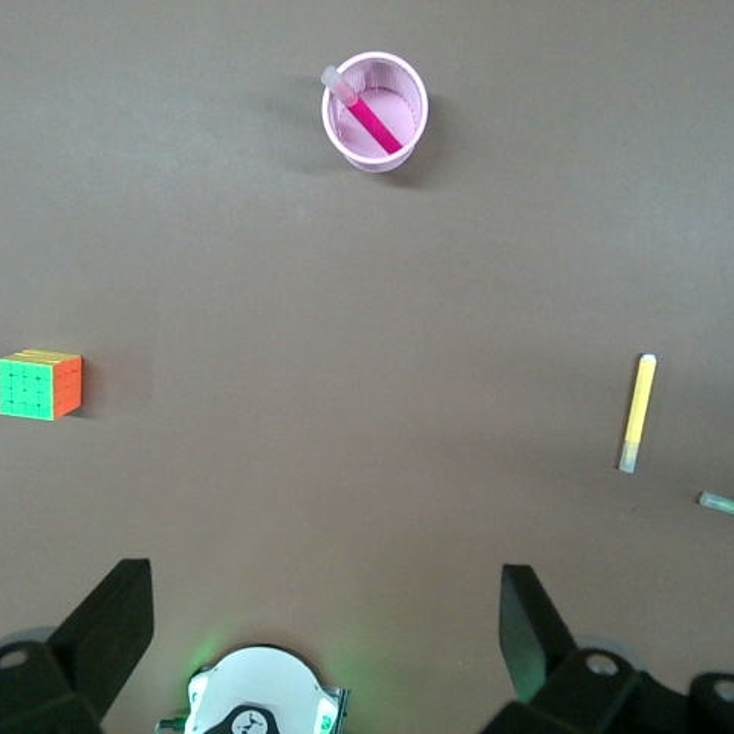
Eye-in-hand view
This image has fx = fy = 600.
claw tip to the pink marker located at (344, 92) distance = 45 centimetres
